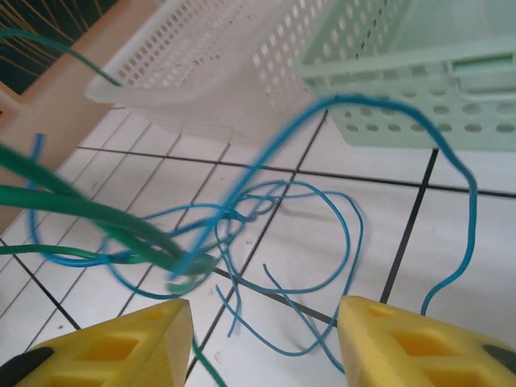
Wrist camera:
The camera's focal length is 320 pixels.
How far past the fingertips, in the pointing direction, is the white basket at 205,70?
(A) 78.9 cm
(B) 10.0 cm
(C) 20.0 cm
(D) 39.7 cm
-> (D)
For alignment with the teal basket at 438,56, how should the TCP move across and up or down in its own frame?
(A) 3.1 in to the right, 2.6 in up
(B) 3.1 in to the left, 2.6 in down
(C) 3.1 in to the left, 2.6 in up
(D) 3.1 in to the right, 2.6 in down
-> (A)
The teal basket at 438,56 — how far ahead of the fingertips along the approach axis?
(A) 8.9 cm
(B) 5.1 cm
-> (A)
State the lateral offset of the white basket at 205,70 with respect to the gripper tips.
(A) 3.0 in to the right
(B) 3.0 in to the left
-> (B)
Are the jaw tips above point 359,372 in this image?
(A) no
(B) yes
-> (B)
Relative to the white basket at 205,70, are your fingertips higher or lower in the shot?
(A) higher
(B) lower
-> (B)
